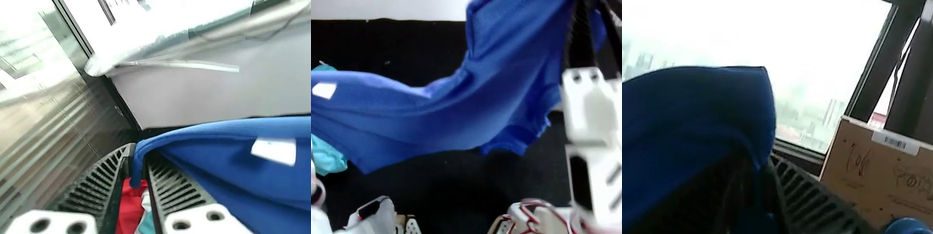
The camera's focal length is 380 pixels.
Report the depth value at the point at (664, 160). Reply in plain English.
The z-distance from the camera to the point at (664, 160) is 137 millimeters.
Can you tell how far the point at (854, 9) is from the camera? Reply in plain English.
The depth at the point at (854, 9) is 833 millimeters.
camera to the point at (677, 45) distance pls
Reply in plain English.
Looking through the camera, the point at (677, 45) is about 902 millimeters away.
